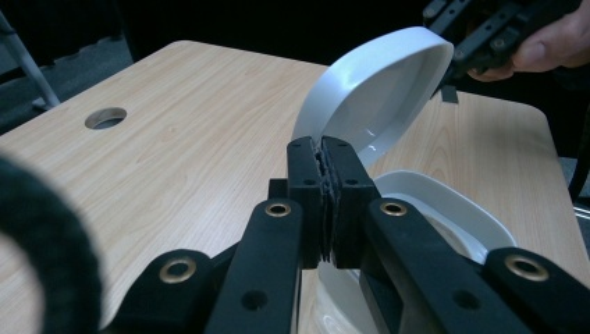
How far is the surface at (514, 142) from where the picture was taken? In cm, please.
35 centimetres

What's the distance from my viewpoint to the surface at (304, 294)? In cm, please.
22 centimetres

Of the surface at (25, 50) and the surface at (228, 178), which has the smaller depth?
the surface at (228, 178)

I need to know: is the surface at (117, 38) nearer the camera than the surface at (166, 247) is? Reply YES or NO.
NO

For this image, determine the depth of the surface at (114, 308). In cm, please.
22 centimetres

